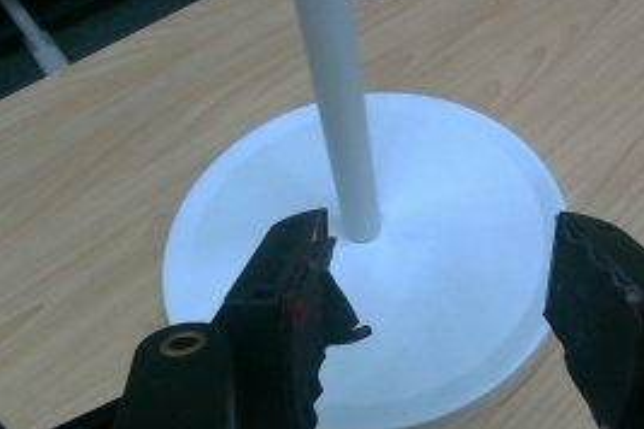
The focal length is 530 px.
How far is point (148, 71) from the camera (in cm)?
38.1
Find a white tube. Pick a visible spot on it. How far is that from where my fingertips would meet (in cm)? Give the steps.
Where the fingertips would meet: pixel (439, 245), depth ≈ 11.2 cm
White tube: pixel (341, 128), depth ≈ 21.1 cm
Ahead = object depth - fingertip depth = 21.1 - 11.2 = 9.9 cm
Right of the fingertips ≈ -3.1 cm
Down from the fingertips ≈ -4.5 cm
Total distance = sqrt(ahead^2 + right^2 + down^2) = sqrt(9.9^2 + (-3.1)^2 + (-4.5)^2) = 11.3 cm
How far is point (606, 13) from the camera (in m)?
0.380
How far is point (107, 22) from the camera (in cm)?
141.9
